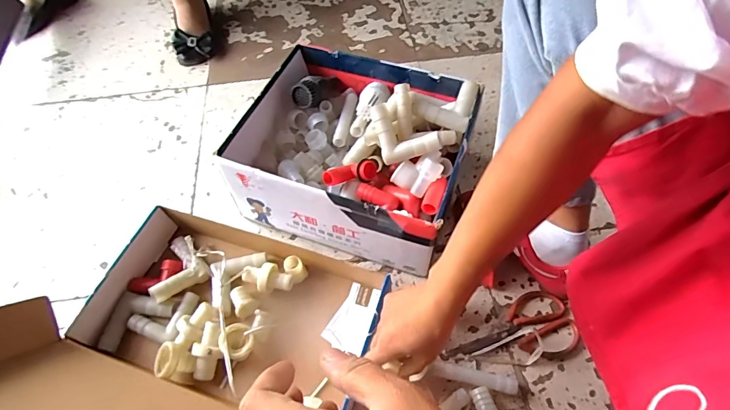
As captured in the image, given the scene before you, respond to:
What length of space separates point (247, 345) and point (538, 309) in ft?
1.48

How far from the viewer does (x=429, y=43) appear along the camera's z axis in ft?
3.45

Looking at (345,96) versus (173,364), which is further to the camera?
(345,96)

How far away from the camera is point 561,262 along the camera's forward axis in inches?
24.81

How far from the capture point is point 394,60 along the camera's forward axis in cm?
101.9

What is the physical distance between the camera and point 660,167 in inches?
16.33

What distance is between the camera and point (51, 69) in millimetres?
1063

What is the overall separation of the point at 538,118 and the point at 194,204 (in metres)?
0.66

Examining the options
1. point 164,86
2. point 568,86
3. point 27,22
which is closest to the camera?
point 568,86

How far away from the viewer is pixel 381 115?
2.112 ft

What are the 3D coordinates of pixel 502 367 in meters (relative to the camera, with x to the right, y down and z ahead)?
(0.203, 0.240, 0.626)

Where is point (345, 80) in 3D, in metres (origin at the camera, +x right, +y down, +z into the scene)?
(-0.038, -0.239, 0.810)

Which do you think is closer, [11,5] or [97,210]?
[97,210]

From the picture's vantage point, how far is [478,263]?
1.346ft

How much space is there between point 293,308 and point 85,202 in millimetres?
481

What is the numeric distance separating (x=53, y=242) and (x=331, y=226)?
0.54 m

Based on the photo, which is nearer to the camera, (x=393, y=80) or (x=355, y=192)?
(x=355, y=192)

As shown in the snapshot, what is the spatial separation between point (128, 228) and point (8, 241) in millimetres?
224

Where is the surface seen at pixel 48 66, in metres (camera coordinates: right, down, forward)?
(-0.798, -0.351, 1.068)

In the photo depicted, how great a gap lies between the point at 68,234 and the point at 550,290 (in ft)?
2.82

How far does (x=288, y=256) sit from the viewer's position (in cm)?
69.3

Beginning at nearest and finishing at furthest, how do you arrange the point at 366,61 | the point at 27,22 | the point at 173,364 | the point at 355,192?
the point at 173,364 < the point at 355,192 < the point at 366,61 < the point at 27,22

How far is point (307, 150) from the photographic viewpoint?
75.7cm
